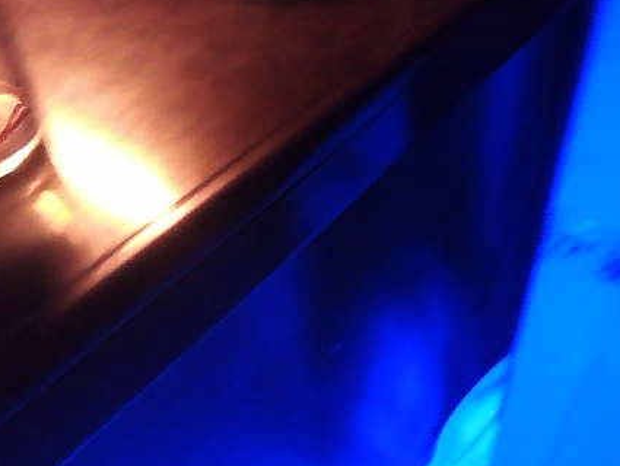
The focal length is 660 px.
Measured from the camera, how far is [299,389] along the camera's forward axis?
554 millimetres

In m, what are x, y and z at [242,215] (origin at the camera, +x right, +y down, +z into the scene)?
(-0.030, -0.008, 0.292)

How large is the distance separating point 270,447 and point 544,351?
0.24m

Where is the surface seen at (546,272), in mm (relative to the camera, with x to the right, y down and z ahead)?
(171, 29, 480)

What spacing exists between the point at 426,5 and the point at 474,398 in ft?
2.25

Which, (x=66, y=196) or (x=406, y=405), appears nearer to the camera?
(x=66, y=196)

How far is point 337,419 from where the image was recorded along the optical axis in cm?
64.3

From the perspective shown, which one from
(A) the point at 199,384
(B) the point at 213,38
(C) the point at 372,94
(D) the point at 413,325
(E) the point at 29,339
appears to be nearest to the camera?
(E) the point at 29,339

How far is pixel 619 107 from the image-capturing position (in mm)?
377

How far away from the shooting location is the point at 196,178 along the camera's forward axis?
29.4 centimetres

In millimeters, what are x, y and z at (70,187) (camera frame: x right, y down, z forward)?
(-107, -20, 297)

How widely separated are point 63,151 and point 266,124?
0.10m

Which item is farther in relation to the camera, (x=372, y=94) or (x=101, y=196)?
(x=372, y=94)

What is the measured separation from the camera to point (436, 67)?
0.38m

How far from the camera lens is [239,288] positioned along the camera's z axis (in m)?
0.31

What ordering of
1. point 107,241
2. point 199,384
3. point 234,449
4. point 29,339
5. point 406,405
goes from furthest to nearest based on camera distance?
point 406,405 → point 234,449 → point 199,384 → point 107,241 → point 29,339

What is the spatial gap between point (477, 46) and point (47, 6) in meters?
0.28

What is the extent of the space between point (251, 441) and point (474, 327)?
17.08 inches

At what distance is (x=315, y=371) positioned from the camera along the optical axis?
56.3 centimetres

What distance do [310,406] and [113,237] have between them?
14.05 inches

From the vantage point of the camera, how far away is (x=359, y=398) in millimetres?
663

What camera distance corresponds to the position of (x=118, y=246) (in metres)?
0.27
